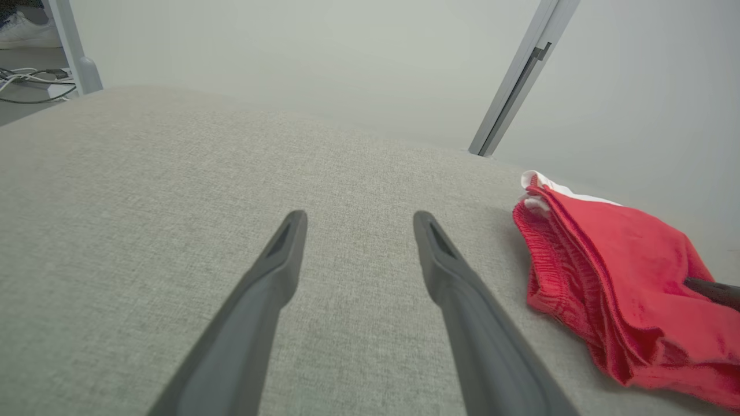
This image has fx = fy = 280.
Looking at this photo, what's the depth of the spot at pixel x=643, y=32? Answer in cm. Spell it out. Fifty-two centimetres.
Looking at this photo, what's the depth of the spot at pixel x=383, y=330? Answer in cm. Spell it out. Sixteen centimetres.
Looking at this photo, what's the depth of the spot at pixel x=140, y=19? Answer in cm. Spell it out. Sixty-two centimetres.
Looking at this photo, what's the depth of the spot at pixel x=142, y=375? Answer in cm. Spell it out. Thirteen centimetres.
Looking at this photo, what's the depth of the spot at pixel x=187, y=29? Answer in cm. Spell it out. Sixty-two centimetres.
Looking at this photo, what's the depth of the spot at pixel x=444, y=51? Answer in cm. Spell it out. Fifty-nine centimetres.
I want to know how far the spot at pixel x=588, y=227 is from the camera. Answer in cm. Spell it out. Twenty centimetres.
